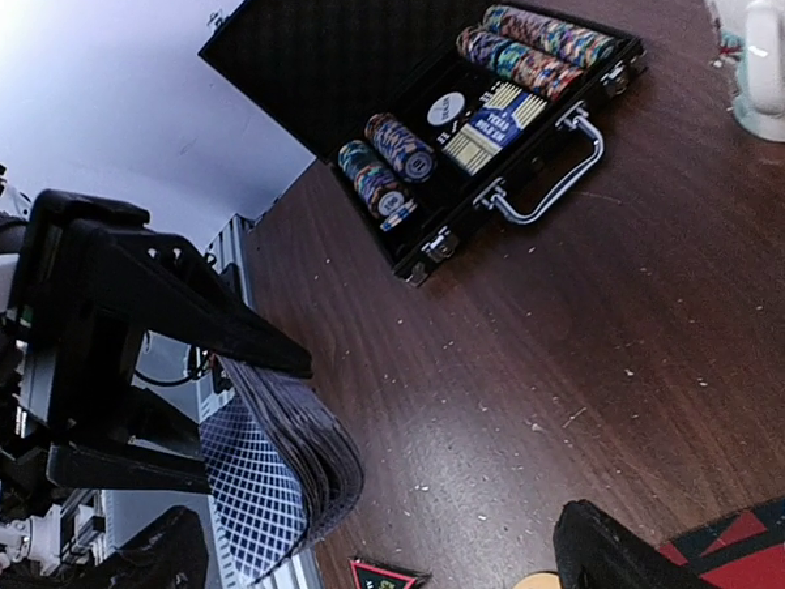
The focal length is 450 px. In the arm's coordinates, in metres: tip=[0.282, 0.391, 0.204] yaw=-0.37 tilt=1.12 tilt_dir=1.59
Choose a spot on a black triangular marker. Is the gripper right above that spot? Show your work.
Black triangular marker: pixel (385, 588)
Spot straight below the gripper: (582, 526)
Error right in the image ≈ -0.140 m
Error up in the image ≈ -0.030 m
Image right, in the arm's axes = (cos(yaw), sin(yaw)) = (cos(-0.37), sin(-0.37)) = (0.932, -0.362)
Image up, in the arm's axes = (-sin(yaw), cos(yaw)) = (0.362, 0.932)
Move = error right * image right + error up * image up = -0.140 * (0.932, -0.362) + (-0.030) * (0.362, 0.932) = (-0.141, 0.023) m
Target = tip + move = (0.282, 0.391) + (-0.141, 0.023) = (0.141, 0.414) m
Distance to move = sqrt((-0.141)^2 + 0.023^2) = 0.143 m
Lined up (within 0.02 m)? 0.143 >= 0.02, so no
